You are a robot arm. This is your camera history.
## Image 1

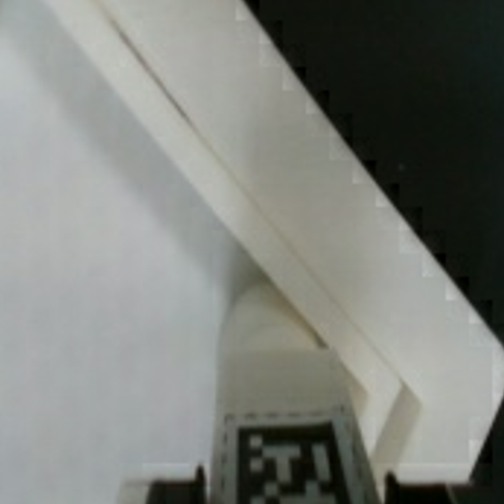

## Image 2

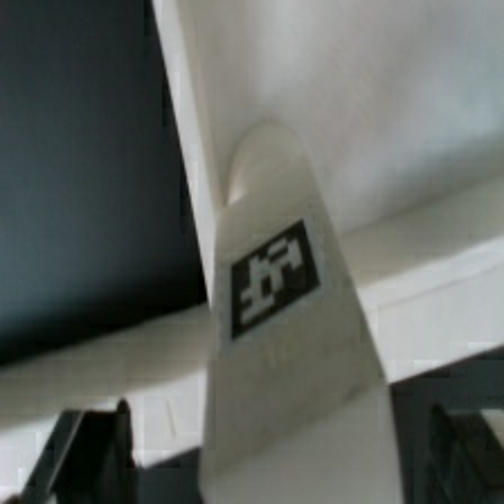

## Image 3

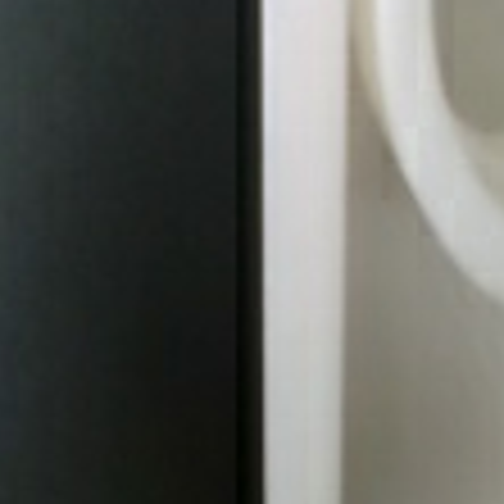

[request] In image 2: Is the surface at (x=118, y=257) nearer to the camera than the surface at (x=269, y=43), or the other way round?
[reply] the surface at (x=269, y=43)
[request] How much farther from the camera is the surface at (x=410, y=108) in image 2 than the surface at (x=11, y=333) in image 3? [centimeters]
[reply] 2.9 cm
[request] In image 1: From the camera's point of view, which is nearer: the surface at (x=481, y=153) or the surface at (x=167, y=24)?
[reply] the surface at (x=167, y=24)
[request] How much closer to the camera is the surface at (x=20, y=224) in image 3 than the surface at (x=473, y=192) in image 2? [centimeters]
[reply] 3.8 cm
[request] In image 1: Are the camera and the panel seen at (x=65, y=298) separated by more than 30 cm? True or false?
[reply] false
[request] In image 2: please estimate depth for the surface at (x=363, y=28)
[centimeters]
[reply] 13.3 cm
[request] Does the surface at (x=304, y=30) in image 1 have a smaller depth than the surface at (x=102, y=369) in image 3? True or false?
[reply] false
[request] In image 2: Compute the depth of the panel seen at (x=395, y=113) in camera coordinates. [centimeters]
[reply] 14.1 cm
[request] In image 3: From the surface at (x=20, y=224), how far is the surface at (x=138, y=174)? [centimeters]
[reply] 1.9 cm
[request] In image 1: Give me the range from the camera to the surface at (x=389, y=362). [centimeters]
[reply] 12.7 cm
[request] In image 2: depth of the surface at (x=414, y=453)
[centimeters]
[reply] 18.9 cm
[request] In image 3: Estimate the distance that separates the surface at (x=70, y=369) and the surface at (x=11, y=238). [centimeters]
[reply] 1.5 cm
